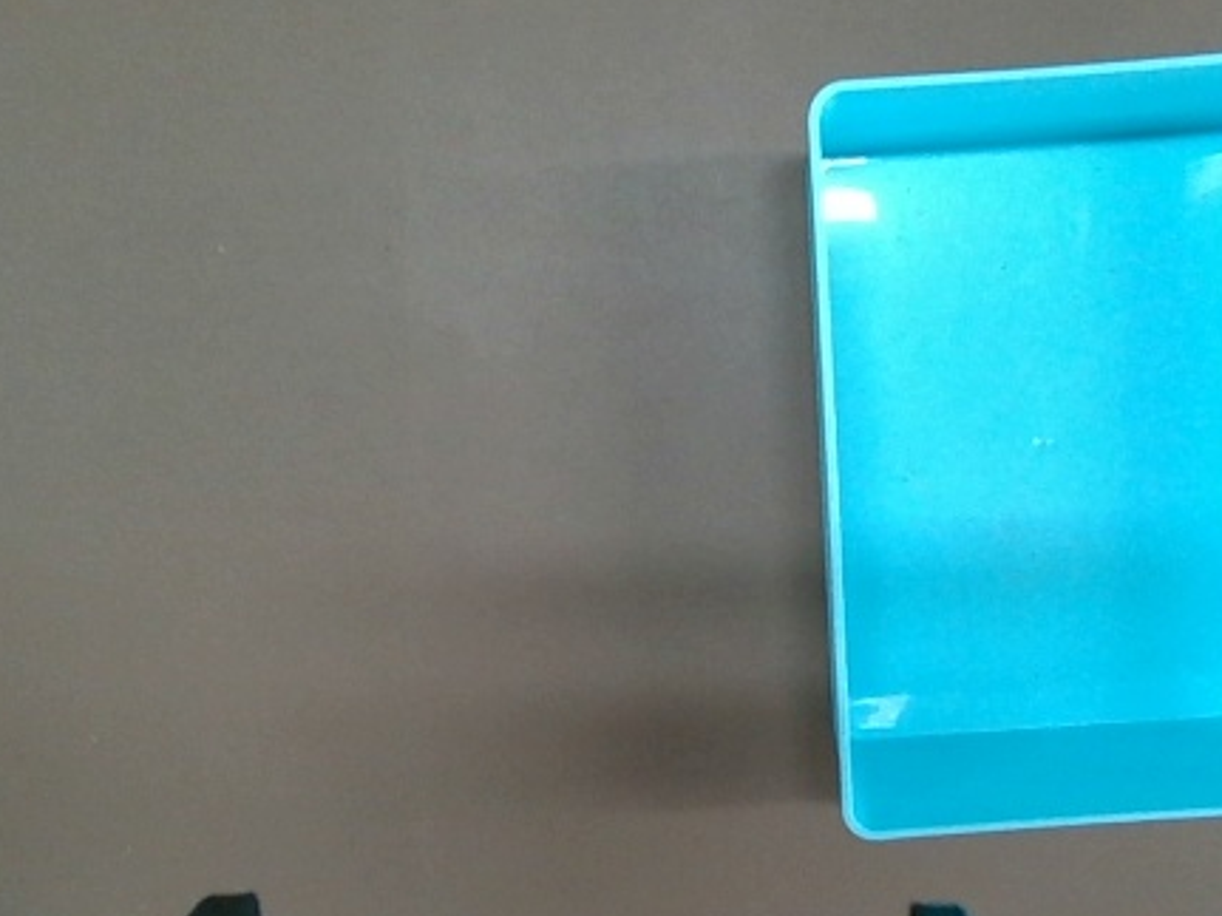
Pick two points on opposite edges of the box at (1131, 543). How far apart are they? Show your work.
Actual span ≈ 31.9 cm
Edge pixels: (1110, 66), (1144, 819)
Span in pixels = √((1144 - 1110)² + (819 - 66)²) = 754 px
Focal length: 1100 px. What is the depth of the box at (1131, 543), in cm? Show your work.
Distance = focal length · actual span / span in pixels = 1100 · 31.9 / 754 = 46.5 cm
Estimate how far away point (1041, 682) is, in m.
0.574
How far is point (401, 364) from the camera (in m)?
0.559
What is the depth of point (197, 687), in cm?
58.5
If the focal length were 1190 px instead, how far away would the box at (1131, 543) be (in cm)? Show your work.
Distance = focal length · actual span / span in pixels = 1190 · 31.9 / 754 = 50.3 cm
